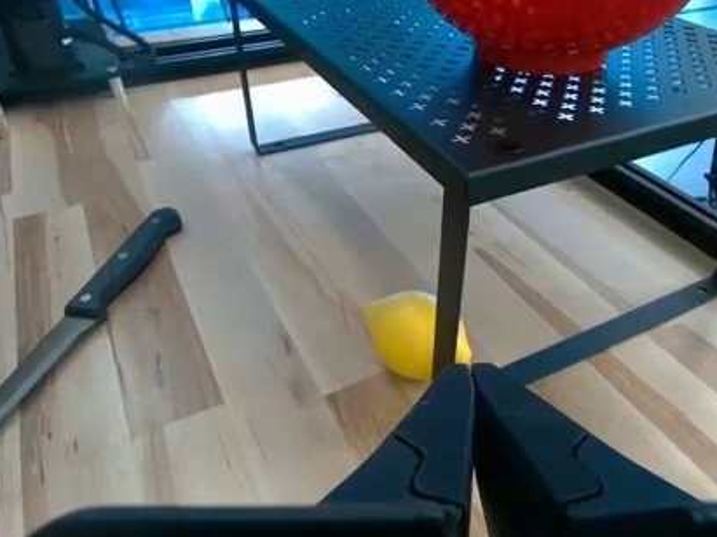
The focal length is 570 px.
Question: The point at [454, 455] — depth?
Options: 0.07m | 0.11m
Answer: 0.07m

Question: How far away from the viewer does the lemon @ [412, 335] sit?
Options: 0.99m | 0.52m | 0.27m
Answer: 0.27m

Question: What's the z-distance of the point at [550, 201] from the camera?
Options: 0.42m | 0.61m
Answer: 0.42m

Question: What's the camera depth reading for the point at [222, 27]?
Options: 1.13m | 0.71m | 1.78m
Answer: 0.71m

